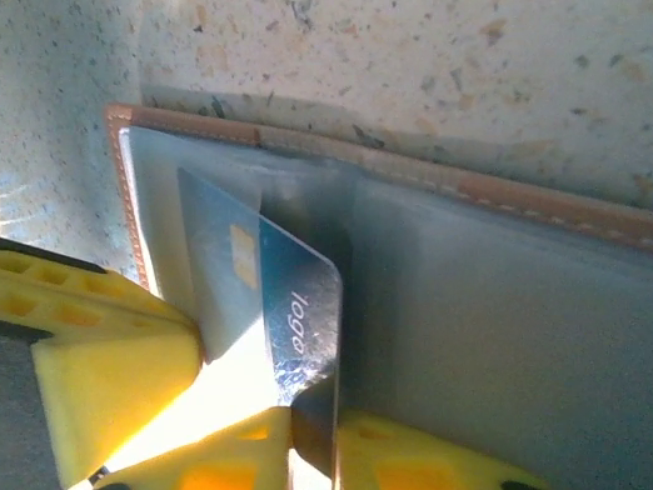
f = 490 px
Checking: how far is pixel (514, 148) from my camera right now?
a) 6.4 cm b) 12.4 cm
a
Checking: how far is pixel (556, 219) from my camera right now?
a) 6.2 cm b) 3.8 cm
a
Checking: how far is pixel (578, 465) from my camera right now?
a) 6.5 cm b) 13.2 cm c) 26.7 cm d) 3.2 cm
a
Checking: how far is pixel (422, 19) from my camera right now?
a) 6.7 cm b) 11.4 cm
a
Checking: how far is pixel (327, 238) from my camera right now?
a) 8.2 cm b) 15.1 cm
a
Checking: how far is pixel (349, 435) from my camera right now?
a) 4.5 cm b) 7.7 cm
b
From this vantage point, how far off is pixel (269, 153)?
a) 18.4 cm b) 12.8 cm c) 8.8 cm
c
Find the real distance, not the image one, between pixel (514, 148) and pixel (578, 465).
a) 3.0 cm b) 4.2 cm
b
